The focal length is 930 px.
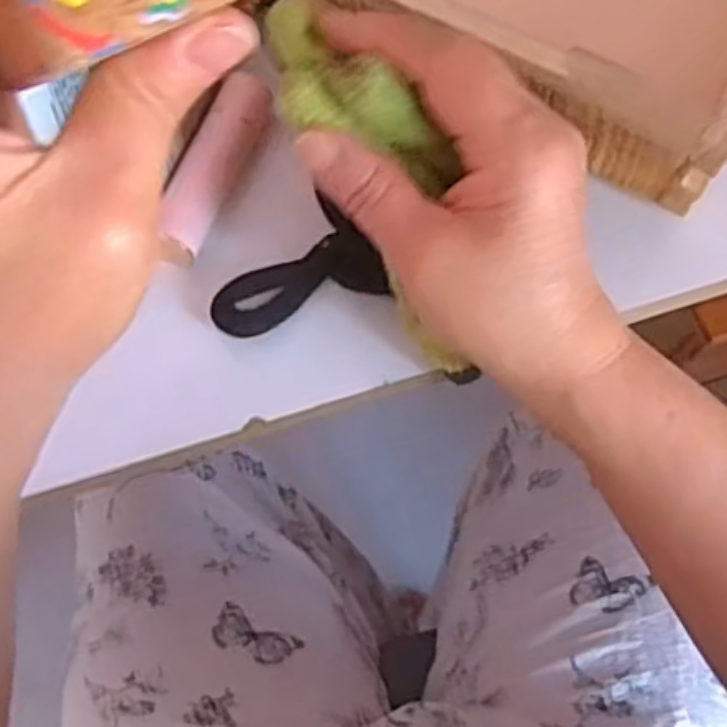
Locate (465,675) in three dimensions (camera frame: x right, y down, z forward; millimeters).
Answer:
(59, 181, 546)

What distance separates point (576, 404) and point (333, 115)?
0.120m

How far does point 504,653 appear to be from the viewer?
53.7 cm

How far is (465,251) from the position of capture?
11.05 inches

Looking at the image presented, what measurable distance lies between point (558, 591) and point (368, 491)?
496mm

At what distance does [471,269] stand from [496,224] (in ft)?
0.055

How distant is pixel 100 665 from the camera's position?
0.538 meters

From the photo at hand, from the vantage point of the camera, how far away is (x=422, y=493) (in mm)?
1035

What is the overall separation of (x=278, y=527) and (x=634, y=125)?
1.277 ft

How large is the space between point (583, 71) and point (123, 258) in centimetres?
19.0

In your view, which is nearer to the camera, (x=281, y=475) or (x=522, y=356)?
(x=522, y=356)

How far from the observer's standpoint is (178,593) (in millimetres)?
556

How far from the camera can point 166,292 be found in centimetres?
33.9

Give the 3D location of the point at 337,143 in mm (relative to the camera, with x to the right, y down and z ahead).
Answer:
(-8, -68, 286)

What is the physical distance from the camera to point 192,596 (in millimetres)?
556

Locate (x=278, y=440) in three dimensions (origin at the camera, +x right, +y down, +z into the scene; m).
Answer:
(-0.095, 0.084, 1.021)

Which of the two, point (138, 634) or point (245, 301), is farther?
point (138, 634)

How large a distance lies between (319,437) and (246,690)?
52.0cm

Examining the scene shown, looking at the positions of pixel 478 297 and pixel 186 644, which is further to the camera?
pixel 186 644

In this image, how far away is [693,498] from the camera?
0.301m

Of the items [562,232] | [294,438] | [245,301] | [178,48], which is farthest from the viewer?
[294,438]

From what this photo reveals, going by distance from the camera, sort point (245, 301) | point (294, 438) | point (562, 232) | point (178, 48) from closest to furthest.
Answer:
point (178, 48), point (562, 232), point (245, 301), point (294, 438)

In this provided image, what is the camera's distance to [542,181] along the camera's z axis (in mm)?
276
